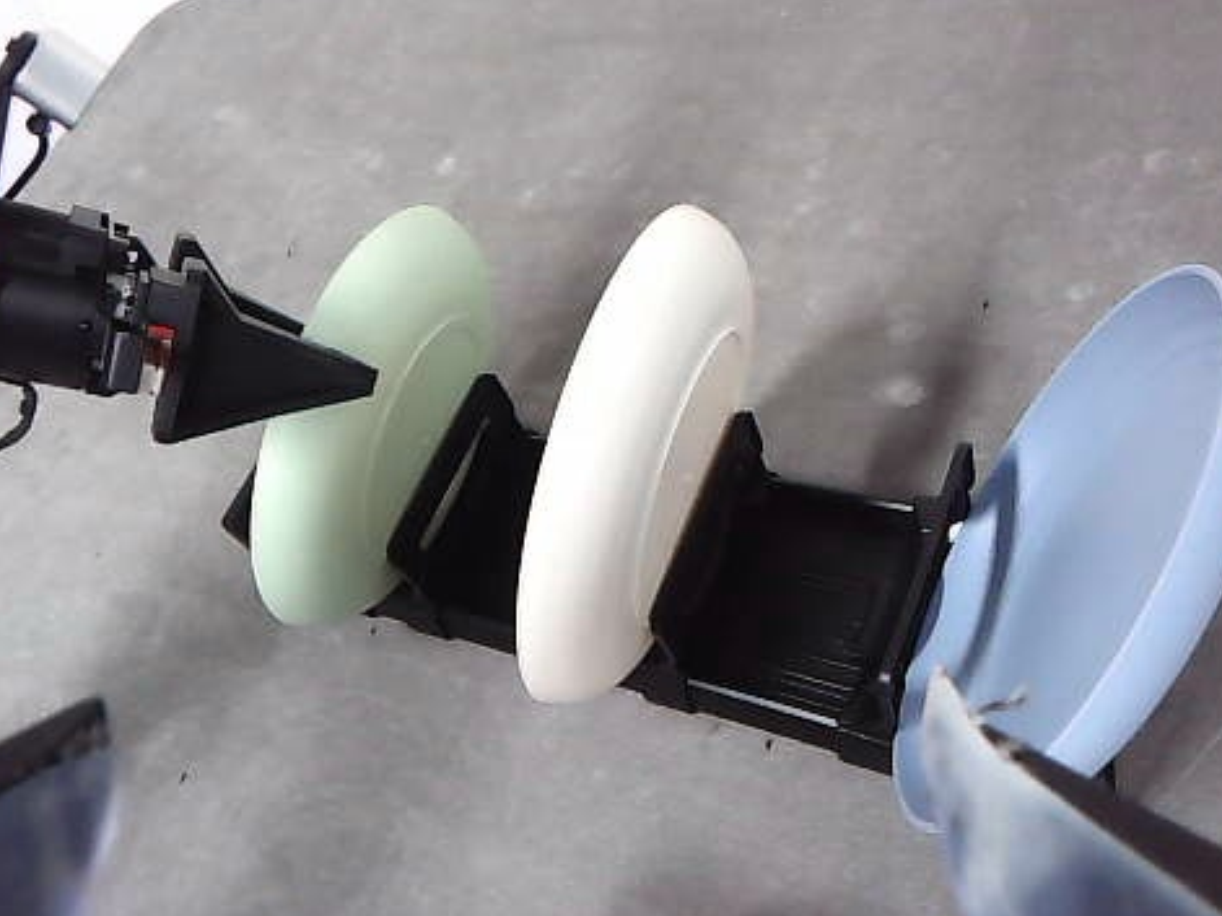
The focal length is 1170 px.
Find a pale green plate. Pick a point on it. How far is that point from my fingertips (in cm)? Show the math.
Where the fingertips would meet: at (530, 733), depth ≈ 13.4 cm
Pale green plate: at (403, 304), depth ≈ 47.6 cm
Forward = object depth - fingertip depth = 47.6 - 13.4 = 34.2 cm
Right of the fingertips ≈ -5.2 cm
Down from the fingertips ≈ -10.9 cm
Distance = √(forward² + right² + down²) = √(34.2² + (-5.2)² + (-10.9)²) = 36.3 cm
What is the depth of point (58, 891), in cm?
11.5
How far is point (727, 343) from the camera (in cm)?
43.0
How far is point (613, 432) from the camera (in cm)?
36.6
